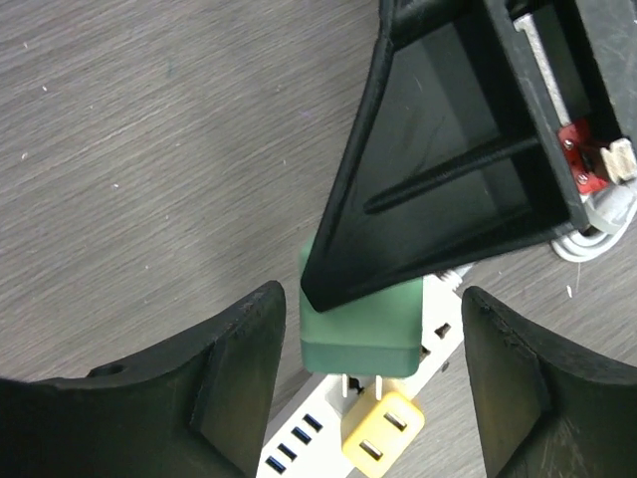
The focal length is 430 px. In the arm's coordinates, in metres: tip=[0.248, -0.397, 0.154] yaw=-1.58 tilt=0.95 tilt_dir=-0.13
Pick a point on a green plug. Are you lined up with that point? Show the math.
Green plug: at (359, 339)
Spot straight below the gripper: (371, 293)
Offset right in the image ≈ -0.006 m
Offset up in the image ≈ -0.014 m
Image right, in the arm's axes = (cos(yaw), sin(yaw)) = (cos(-1.58), sin(-1.58)) = (-0.009, -1.000)
Image up, in the arm's axes = (-sin(yaw), cos(yaw)) = (1.000, -0.009)
Move = offset right * image right + offset up * image up = -0.006 * (-0.009, -1.000) + (-0.014) * (1.000, -0.009) = (-0.014, 0.006) m
Goal = tip + move = (0.248, -0.397) + (-0.014, 0.006) = (0.234, -0.391) m
Distance to move = sqrt((-0.014)^2 + 0.006^2) = 0.015 m
Lined up (within 0.02 m)? 0.015 < 0.02, so yes
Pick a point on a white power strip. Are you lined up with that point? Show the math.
White power strip: at (301, 450)
Spot straight below the gripper: (371, 293)
Offset right in the image ≈ -0.024 m
Offset up in the image ≈ -0.095 m
Image right, in the arm's axes = (cos(yaw), sin(yaw)) = (cos(-1.58), sin(-1.58)) = (-0.009, -1.000)
Image up, in the arm's axes = (-sin(yaw), cos(yaw)) = (1.000, -0.009)
Move = offset right * image right + offset up * image up = -0.024 * (-0.009, -1.000) + (-0.095) * (1.000, -0.009) = (-0.095, 0.025) m
Goal = tip + move = (0.248, -0.397) + (-0.095, 0.025) = (0.153, -0.372) m
Distance to move = sqrt((-0.095)^2 + 0.025^2) = 0.098 m
Lined up (within 0.02 m)? 0.098 >= 0.02, so no
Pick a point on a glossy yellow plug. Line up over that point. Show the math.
Glossy yellow plug: at (389, 427)
Spot straight below the gripper: (371, 293)
Offset right in the image ≈ 0.018 m
Offset up in the image ≈ -0.068 m
Image right, in the arm's axes = (cos(yaw), sin(yaw)) = (cos(-1.58), sin(-1.58)) = (-0.009, -1.000)
Image up, in the arm's axes = (-sin(yaw), cos(yaw)) = (1.000, -0.009)
Move = offset right * image right + offset up * image up = 0.018 * (-0.009, -1.000) + (-0.068) * (1.000, -0.009) = (-0.068, -0.017) m
Goal = tip + move = (0.248, -0.397) + (-0.068, -0.017) = (0.180, -0.414) m
Distance to move = sqrt((-0.068)^2 + (-0.017)^2) = 0.070 m
Lined up already (within 0.02 m)? 0.070 >= 0.02, so no
